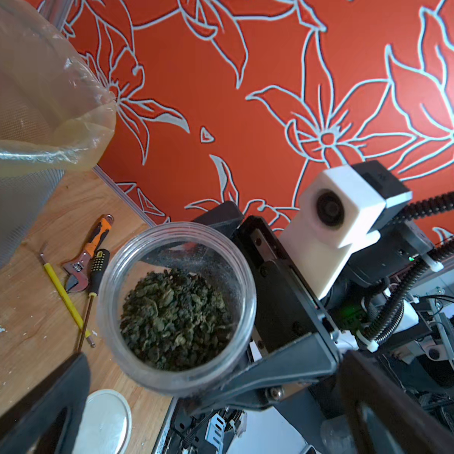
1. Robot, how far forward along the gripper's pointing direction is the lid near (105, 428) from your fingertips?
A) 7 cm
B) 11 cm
B)
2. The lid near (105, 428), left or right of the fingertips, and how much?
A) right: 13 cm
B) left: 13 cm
B)
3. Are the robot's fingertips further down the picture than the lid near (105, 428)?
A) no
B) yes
A)
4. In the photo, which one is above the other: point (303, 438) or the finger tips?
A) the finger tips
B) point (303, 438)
A)
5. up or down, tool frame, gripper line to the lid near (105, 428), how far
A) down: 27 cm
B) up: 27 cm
A)
